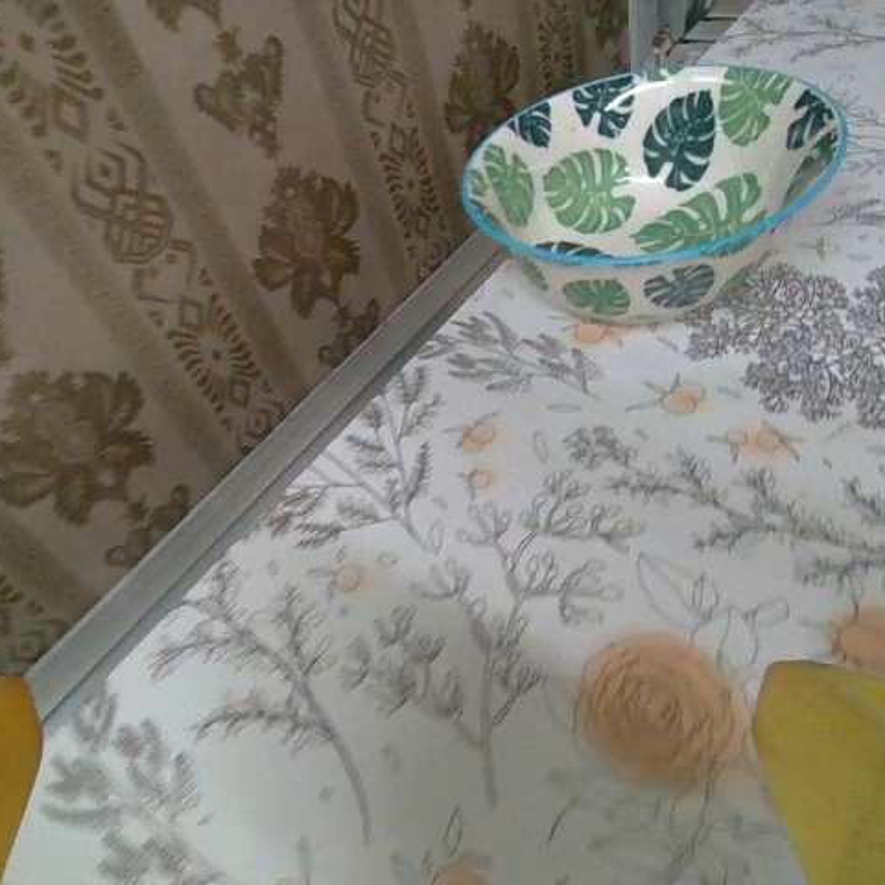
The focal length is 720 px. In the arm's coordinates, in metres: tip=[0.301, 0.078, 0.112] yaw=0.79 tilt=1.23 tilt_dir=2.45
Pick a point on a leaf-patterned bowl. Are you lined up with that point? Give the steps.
Leaf-patterned bowl: at (651, 176)
Spot straight below the gripper: (498, 883)
Error right in the picture ~ 0.093 m
Error up in the picture ~ 0.239 m
Picture right, in the arm's axes = (cos(yaw), sin(yaw)) = (cos(0.79), sin(0.79)) = (0.704, 0.710)
Picture up, in the arm's axes = (-sin(yaw), cos(yaw)) = (-0.710, 0.704)
Move = error right * picture right + error up * picture up = 0.093 * (0.704, 0.710) + 0.239 * (-0.710, 0.704) = (-0.104, 0.234) m
Goal = tip + move = (0.301, 0.078) + (-0.104, 0.234) = (0.197, 0.312) m
Length of the move = sqrt((-0.104)**2 + 0.234**2) = 0.256 m
Lined up (within 0.02 m)? 0.256 >= 0.02, so no
